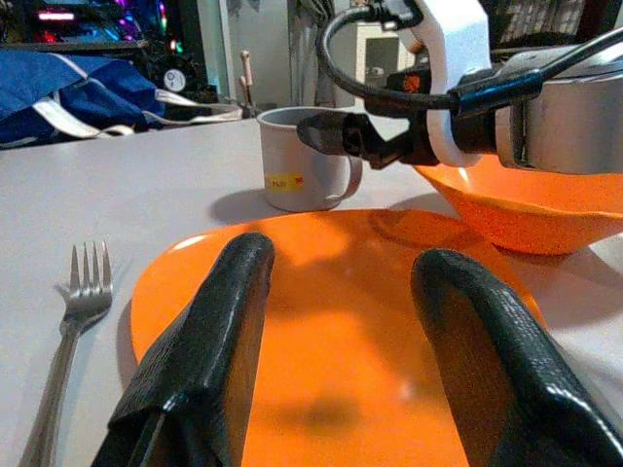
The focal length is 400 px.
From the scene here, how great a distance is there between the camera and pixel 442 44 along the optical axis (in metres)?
0.195

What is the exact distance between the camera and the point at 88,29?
996 millimetres

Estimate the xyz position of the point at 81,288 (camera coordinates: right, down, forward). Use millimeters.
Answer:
(-143, 34, 241)

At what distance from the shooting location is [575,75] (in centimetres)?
16.7

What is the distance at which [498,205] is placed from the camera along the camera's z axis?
237 millimetres

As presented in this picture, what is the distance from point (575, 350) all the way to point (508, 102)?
0.135 metres

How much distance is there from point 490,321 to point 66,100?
773 millimetres

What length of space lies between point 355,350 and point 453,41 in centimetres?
16.3

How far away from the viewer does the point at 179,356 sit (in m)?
0.061

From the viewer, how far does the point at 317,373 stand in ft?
0.618

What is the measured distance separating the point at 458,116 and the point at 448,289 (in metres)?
0.096

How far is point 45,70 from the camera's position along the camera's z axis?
2.064ft

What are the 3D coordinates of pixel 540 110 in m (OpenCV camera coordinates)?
(0.104, -0.057, 0.182)

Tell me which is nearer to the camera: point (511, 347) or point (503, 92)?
point (511, 347)

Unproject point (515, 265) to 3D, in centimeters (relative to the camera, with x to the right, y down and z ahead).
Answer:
(13.9, 2.2, 27.4)

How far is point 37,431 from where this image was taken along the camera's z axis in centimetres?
16.4

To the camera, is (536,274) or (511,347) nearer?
(511,347)

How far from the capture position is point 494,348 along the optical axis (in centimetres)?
6.5

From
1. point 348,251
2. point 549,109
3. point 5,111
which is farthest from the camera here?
point 5,111

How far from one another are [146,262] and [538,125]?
256 millimetres

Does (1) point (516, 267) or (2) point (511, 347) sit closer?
(2) point (511, 347)

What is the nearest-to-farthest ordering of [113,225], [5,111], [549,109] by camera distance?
[549,109] → [113,225] → [5,111]

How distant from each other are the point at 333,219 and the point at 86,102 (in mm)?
589
